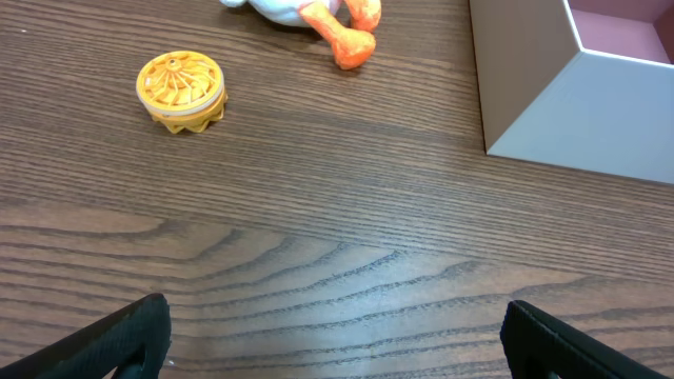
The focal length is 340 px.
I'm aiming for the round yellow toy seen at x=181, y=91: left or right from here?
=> left
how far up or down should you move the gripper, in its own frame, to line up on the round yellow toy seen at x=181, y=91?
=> up: 3.6 centimeters
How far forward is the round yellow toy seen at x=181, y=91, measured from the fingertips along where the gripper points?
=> approximately 13.7 centimeters
